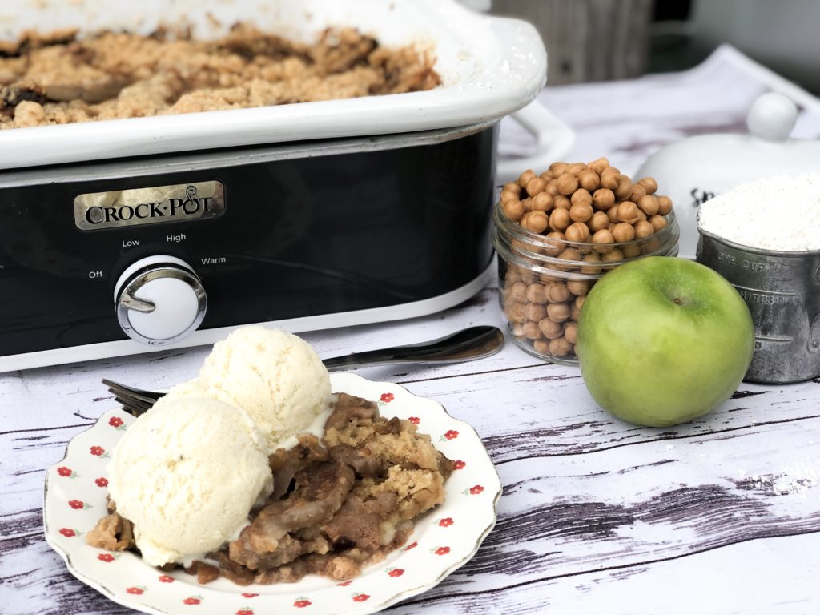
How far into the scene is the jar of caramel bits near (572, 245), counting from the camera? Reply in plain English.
The camera is separated from the jar of caramel bits near (572, 245) by 66.5 centimeters.
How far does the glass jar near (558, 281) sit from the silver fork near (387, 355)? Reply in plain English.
The vector from the silver fork near (387, 355) to the glass jar near (558, 281) has a length of 8.7 centimeters.
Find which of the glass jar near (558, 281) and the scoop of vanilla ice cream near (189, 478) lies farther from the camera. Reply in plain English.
Between the scoop of vanilla ice cream near (189, 478) and the glass jar near (558, 281), the one that lies farther from the camera is the glass jar.
